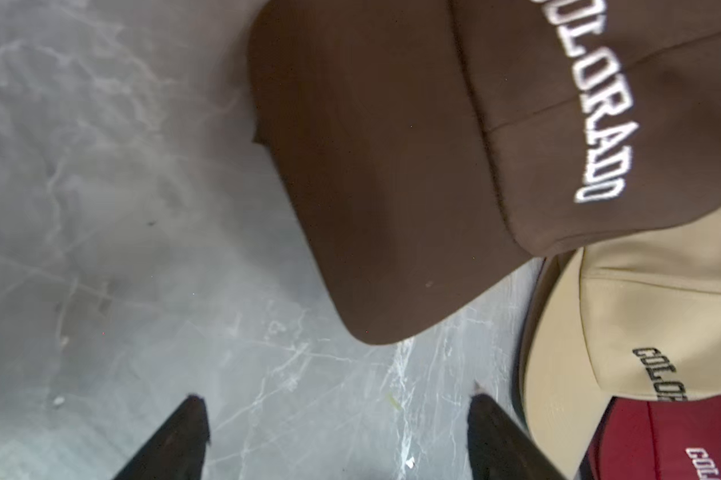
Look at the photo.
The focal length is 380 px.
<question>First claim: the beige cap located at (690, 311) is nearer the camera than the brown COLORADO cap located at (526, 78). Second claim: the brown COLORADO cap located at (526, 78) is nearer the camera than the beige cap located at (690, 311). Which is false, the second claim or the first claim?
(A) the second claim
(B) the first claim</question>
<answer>B</answer>
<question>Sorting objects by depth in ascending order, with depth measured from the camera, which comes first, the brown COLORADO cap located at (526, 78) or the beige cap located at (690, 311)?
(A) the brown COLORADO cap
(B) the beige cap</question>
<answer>A</answer>
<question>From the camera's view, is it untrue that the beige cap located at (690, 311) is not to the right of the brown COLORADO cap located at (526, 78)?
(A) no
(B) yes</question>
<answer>B</answer>
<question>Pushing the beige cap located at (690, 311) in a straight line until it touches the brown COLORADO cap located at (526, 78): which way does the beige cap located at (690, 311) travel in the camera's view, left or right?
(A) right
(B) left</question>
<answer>B</answer>
